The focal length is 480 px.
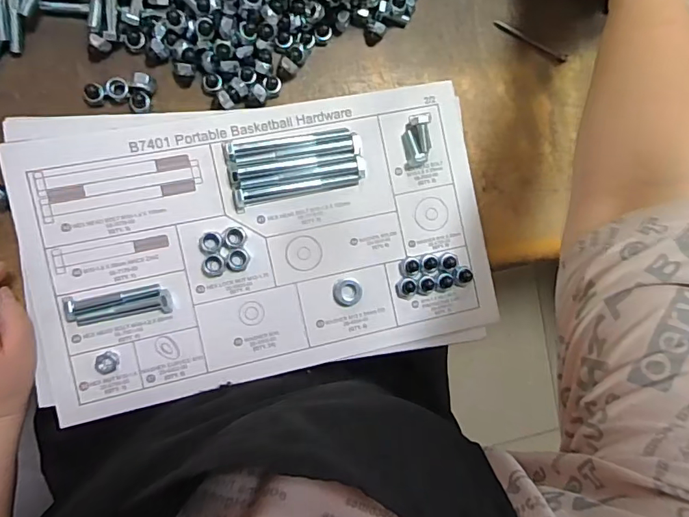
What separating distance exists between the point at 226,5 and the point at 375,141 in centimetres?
16.3

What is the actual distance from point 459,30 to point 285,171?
215mm

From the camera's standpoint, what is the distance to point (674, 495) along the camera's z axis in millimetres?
175

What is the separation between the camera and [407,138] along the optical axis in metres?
0.42

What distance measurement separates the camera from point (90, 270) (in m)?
0.38

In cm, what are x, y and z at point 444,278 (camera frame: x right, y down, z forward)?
(8.7, 1.8, 41.8)

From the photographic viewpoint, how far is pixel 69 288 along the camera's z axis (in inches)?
14.88

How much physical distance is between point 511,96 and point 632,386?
1.065ft

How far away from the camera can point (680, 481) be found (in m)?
0.18

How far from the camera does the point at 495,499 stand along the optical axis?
22.6 cm

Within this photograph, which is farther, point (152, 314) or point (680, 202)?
point (152, 314)

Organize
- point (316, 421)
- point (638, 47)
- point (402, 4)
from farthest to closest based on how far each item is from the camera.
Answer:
point (402, 4) → point (638, 47) → point (316, 421)

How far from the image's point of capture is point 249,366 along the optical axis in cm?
40.4

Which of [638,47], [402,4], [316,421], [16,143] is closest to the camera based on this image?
[316,421]

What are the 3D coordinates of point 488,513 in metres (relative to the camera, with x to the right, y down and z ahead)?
(0.065, 0.115, 0.216)

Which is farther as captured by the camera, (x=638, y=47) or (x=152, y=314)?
(x=152, y=314)

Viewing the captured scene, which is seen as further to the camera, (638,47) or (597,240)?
(638,47)

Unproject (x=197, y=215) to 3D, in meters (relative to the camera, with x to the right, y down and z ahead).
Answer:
(-0.122, -0.036, 0.398)

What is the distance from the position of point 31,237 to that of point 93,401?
13.8 centimetres

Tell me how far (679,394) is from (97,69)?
450 millimetres

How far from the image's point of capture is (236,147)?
39.4 centimetres

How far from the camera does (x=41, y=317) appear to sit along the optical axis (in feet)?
1.23

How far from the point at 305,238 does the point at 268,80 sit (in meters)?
0.14
